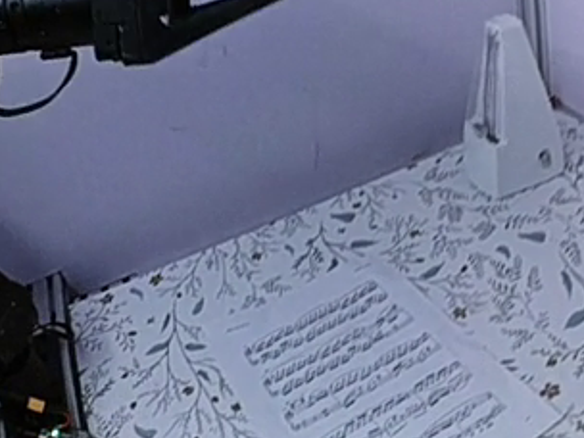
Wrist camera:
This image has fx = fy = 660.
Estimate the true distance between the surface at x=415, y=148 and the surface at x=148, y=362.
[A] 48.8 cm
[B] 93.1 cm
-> A
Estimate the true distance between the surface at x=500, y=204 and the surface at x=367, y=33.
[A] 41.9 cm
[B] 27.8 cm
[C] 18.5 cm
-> B
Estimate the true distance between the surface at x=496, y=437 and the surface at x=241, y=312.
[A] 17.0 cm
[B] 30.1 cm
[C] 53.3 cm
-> B
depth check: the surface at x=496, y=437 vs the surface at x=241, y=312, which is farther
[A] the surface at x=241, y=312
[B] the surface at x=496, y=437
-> A
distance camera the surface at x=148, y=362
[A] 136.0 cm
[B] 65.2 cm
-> B
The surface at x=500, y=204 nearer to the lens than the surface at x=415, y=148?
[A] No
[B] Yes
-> B
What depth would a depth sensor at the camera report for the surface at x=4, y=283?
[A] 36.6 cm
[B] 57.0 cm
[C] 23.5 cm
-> B
